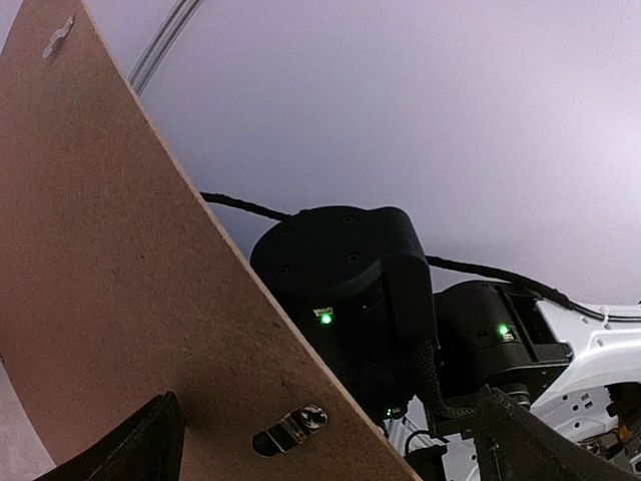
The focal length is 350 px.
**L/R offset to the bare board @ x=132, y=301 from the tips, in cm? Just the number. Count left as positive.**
5.7

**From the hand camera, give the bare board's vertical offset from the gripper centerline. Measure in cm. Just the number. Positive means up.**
3.0

